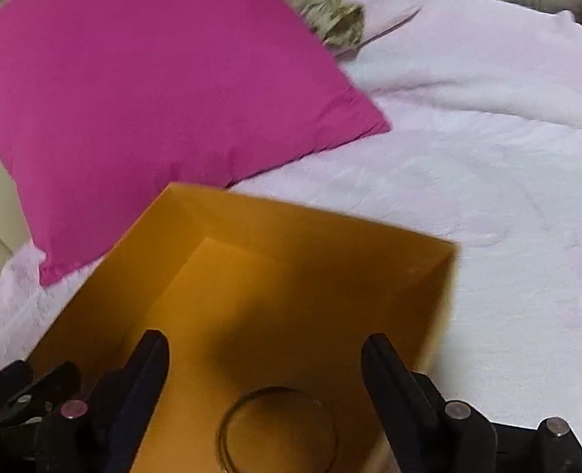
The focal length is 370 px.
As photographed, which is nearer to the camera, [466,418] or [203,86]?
[466,418]

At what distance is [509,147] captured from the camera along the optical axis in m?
0.300

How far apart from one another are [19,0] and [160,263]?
375mm

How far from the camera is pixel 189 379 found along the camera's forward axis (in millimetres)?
209

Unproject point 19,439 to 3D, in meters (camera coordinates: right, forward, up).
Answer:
(-0.063, 0.059, -0.049)

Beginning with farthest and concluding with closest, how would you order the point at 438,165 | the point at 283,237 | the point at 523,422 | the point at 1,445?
the point at 438,165, the point at 283,237, the point at 523,422, the point at 1,445

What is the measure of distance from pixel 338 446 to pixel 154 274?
0.175 m

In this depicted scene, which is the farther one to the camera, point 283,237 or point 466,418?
point 283,237

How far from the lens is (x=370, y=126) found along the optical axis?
36.2 cm

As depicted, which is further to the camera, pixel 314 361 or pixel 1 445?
pixel 314 361

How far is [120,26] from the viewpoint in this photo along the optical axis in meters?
0.286

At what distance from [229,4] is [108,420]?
382 millimetres

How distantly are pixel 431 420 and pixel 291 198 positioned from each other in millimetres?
247

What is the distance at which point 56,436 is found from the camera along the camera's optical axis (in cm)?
5.8

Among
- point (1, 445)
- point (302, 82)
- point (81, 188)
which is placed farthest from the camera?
point (302, 82)

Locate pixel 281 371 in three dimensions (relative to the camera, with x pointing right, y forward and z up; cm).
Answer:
(-0.5, 19.9, -7.7)

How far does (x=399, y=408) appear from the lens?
82mm

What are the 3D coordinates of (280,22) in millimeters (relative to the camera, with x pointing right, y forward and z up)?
(-8, 341, 227)

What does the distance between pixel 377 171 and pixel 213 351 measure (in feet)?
0.663

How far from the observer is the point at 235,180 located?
32.8 centimetres

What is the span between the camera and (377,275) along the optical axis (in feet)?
0.668

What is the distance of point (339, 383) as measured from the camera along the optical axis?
0.185 metres

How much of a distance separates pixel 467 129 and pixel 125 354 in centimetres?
37.3
